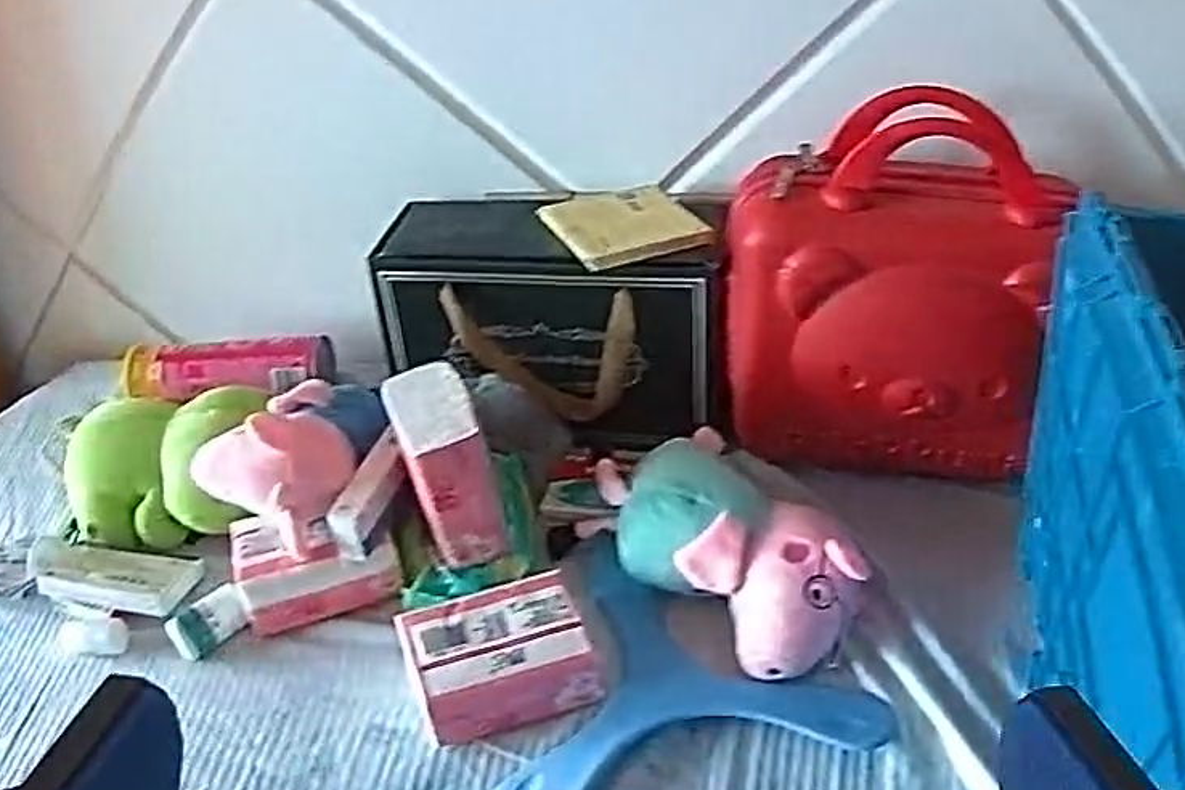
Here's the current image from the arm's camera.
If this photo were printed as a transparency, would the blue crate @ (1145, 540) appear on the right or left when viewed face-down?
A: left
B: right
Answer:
A
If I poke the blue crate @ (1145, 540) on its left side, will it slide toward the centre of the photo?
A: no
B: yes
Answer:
A
